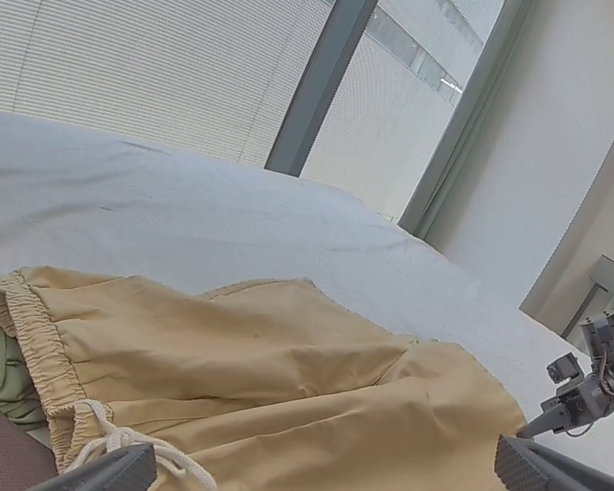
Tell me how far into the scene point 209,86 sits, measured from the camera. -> ~1.256 meters
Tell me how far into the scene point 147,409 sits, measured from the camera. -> ~0.230 meters
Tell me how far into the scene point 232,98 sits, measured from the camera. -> ~1.345 meters
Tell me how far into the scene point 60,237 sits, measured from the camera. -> ~0.417 meters
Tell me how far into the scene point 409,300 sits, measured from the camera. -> ~0.747 meters
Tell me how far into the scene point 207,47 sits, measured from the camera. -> ~1.172 meters
